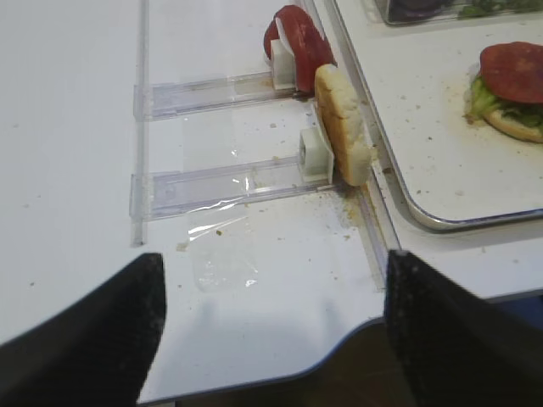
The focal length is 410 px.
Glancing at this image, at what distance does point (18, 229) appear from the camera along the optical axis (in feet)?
1.023

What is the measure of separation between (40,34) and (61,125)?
14.2 centimetres

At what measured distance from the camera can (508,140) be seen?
33.6cm

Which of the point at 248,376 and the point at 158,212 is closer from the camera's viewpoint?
the point at 248,376

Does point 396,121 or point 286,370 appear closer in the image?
point 286,370

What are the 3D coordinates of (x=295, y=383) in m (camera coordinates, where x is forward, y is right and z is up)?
(0.268, 0.015, -0.128)

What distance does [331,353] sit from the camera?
0.840 ft

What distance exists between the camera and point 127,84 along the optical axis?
393 mm

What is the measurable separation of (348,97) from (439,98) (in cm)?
15.2

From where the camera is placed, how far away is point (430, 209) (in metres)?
0.305

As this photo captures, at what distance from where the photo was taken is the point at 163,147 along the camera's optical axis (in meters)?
0.350

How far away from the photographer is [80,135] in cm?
36.0

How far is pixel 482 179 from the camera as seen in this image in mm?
317

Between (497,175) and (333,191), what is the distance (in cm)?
12.4

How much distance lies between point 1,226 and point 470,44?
1.425ft

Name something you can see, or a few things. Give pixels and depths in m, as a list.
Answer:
- tray stand tomato slices (297,38): 0.334 m
- tomato slice (511,72): 0.333 m

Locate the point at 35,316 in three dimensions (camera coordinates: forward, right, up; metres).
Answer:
(0.275, -0.156, -0.087)
